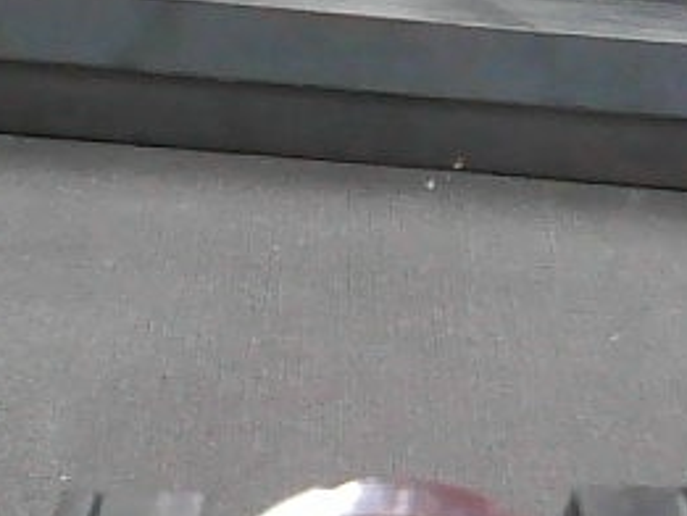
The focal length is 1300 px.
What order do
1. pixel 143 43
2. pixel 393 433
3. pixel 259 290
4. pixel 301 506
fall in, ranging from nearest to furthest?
pixel 301 506 < pixel 393 433 < pixel 259 290 < pixel 143 43

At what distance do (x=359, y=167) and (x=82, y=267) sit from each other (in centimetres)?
17.4

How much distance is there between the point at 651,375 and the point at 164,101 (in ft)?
0.95

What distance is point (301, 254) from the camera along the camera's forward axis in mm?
605

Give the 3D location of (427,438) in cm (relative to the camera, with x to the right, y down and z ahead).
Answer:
(3.2, 6.8, 49.4)

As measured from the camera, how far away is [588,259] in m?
0.63

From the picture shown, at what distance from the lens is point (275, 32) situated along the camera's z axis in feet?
2.11

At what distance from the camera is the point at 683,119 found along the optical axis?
0.67 meters

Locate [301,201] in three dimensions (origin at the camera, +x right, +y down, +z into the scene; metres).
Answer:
(-0.022, -0.029, 0.651)

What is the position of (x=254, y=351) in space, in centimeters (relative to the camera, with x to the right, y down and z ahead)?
(-3.7, 3.8, 53.2)

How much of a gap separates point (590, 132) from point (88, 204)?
25.7 centimetres

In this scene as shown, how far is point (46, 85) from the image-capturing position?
2.205 feet

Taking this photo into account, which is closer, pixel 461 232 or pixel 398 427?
pixel 398 427

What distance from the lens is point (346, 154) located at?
680 mm

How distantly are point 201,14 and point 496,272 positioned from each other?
7.68 inches

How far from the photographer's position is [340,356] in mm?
534

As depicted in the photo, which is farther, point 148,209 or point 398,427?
point 148,209

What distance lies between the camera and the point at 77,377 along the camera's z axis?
0.51 metres

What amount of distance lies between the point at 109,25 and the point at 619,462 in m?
0.33

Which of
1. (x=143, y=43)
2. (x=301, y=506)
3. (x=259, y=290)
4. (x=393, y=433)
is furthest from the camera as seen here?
(x=143, y=43)

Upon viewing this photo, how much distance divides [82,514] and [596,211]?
1.914ft

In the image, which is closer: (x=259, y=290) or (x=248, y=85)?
(x=259, y=290)

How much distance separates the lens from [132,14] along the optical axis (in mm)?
645
